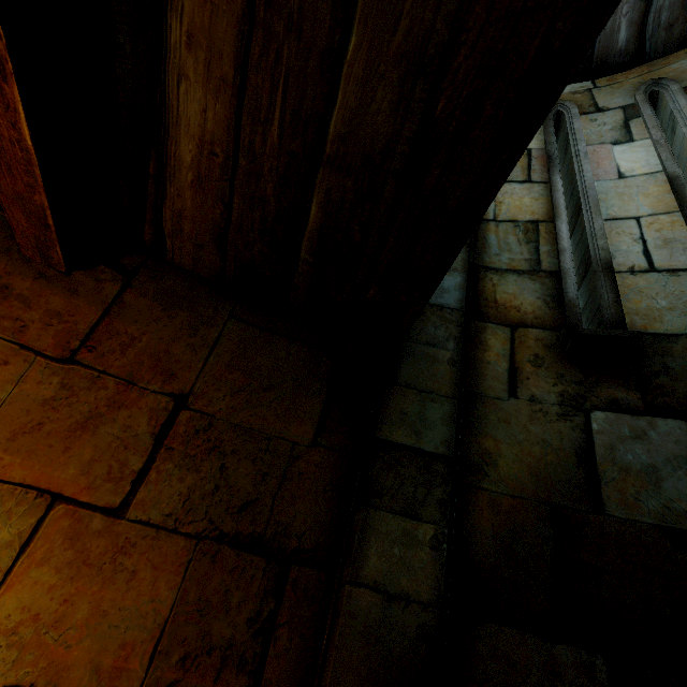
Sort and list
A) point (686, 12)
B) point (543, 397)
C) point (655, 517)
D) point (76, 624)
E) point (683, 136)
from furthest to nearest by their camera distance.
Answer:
point (686, 12), point (683, 136), point (543, 397), point (655, 517), point (76, 624)

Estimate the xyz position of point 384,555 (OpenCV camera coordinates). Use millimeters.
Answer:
(210, 1078, 1747)

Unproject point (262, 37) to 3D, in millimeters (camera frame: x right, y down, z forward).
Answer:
(-274, -1035, 1160)

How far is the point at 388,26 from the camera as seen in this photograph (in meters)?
1.06

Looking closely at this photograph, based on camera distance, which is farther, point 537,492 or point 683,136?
point 683,136

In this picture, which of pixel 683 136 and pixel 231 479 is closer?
pixel 231 479

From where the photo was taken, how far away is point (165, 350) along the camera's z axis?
83.3 inches

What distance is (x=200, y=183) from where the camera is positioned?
1.74 m

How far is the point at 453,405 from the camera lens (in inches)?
85.7

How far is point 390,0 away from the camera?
101 centimetres

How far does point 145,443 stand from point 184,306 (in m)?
0.89

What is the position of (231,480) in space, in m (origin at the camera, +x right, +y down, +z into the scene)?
(-0.63, 0.77, 1.92)

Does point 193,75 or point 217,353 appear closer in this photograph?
point 193,75

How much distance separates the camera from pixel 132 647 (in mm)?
1523

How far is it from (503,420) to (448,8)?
2.07 metres

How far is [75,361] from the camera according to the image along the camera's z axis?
1.90m

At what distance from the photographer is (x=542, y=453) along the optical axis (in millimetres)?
2107

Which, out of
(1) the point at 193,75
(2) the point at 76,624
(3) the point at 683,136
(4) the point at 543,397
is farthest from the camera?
(3) the point at 683,136

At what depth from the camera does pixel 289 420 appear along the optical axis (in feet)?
7.06

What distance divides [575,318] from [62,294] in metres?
3.38

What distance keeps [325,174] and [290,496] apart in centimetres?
169

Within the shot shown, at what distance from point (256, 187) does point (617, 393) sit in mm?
2509

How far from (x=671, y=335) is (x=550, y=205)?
5.31ft
